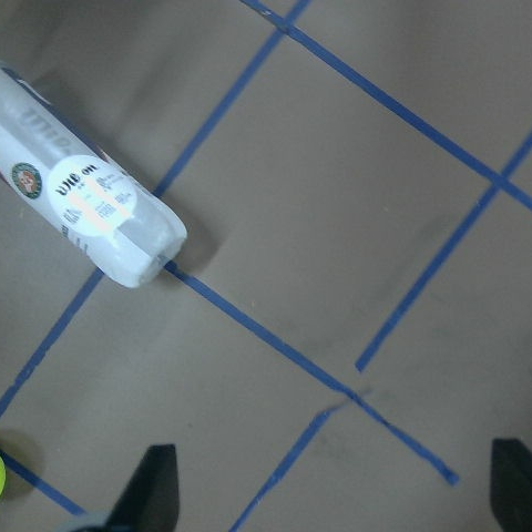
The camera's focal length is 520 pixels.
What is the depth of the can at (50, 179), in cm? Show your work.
Physical size ≈ 6.8 cm
Edge pixels: (29, 204), (86, 141)
Apparent size = sqrt((86 - 29)^2 + (204 - 141)^2) = 85 px
Distance from the camera = focal length * physical size / apparent size = 520 * 6.8 / 85 = 41.6 cm
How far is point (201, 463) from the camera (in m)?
0.472
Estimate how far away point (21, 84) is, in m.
0.416
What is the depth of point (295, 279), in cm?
46.7
